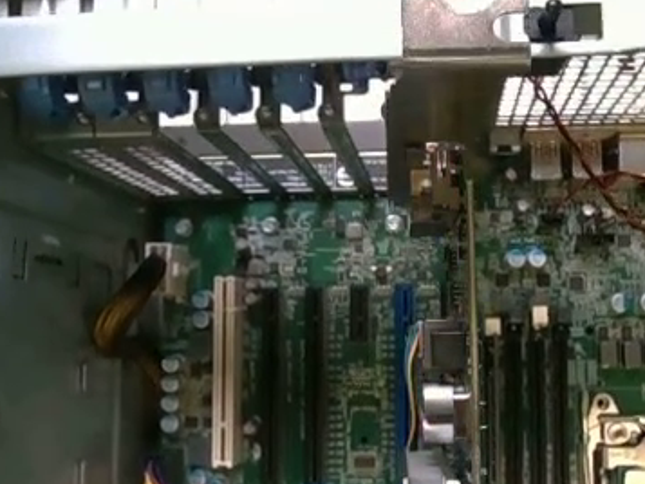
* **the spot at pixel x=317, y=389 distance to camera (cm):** 32.3
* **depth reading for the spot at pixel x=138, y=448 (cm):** 33.0
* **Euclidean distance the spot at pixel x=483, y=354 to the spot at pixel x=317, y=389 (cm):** 7.7
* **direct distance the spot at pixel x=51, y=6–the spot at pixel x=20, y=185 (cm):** 18.6
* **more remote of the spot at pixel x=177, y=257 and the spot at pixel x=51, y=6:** spot at pixel x=51, y=6
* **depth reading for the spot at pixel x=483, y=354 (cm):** 31.5
